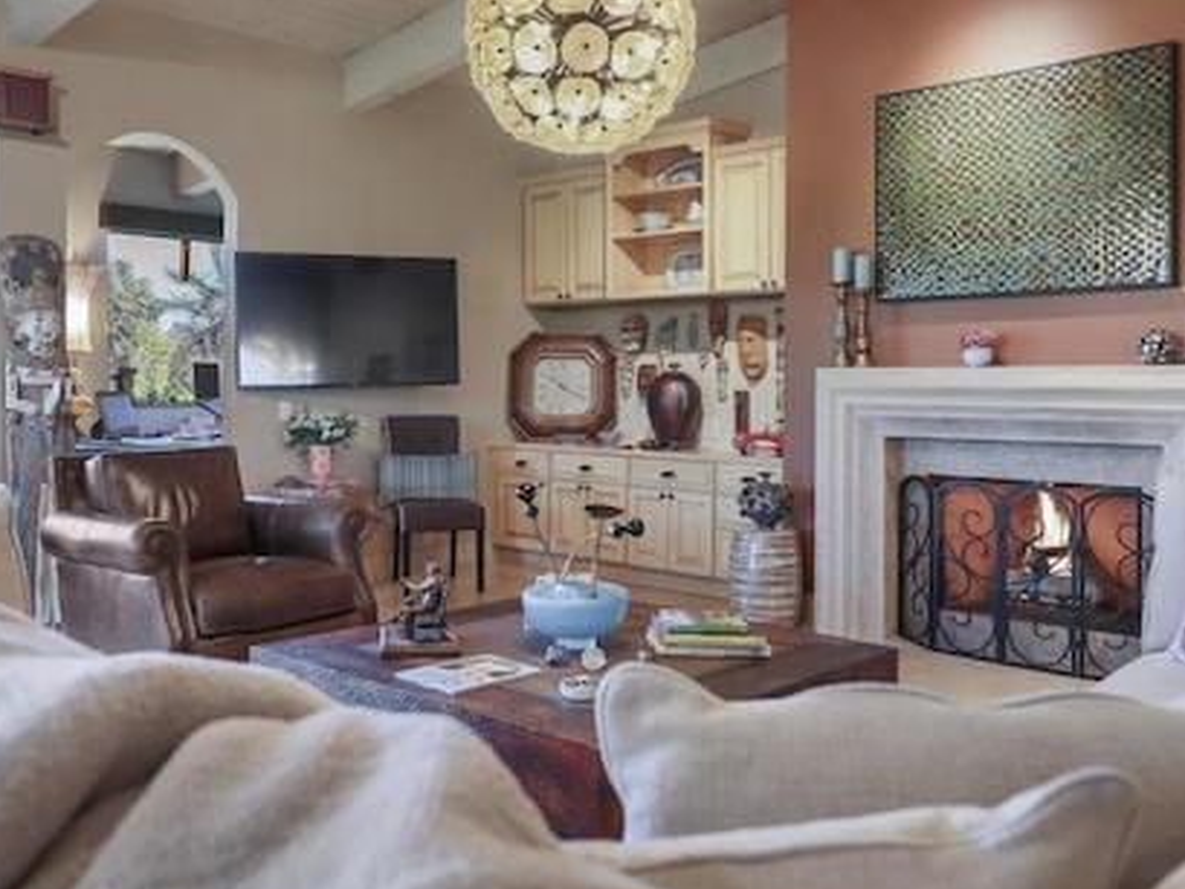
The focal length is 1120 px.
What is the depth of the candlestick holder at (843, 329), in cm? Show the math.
Edge pixels: (844, 282), (844, 367)
True size ~ 36.5 cm
Size in the image = 367 - 282 = 85 px
Distance = focal length * true size / size in the image = 1120 * 36.5 / 85 = 480.9 cm
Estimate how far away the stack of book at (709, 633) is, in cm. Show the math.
Edge pixels: (646, 633), (767, 638)
True size ~ 30.1 cm
Size in the image = sqrt((767 - 646)**2 + (638 - 633)**2) = 121 px
Distance = focal length * true size / size in the image = 1120 * 30.1 / 121 = 278.6 cm
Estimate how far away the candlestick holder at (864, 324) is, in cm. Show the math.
Edge pixels: (863, 290), (863, 367)
True size ~ 32.9 cm
Size in the image = 367 - 290 = 77 px
Distance = focal length * true size / size in the image = 1120 * 32.9 / 77 = 478.5 cm
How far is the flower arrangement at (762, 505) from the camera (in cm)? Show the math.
Edge pixels: (766, 472), (766, 530)
True size ~ 25.8 cm
Size in the image = 530 - 472 = 58 px
Distance = focal length * true size / size in the image = 1120 * 25.8 / 58 = 498.2 cm
